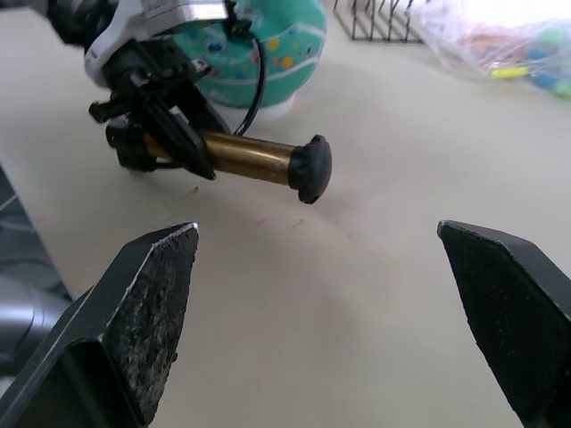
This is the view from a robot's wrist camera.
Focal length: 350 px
is the point at [121, 146] nearer to camera compared to the point at [240, 78]
Reply YES or NO.
YES
What's the distance from my viewpoint to the point at [292, 158], in centimeters?
23.6
Is the point at [504, 348] nearer the camera than the point at [524, 54], or is it the reverse?
point at [504, 348]
How distant is the point at [524, 54] from the point at [497, 249], in centimeters?
56.3
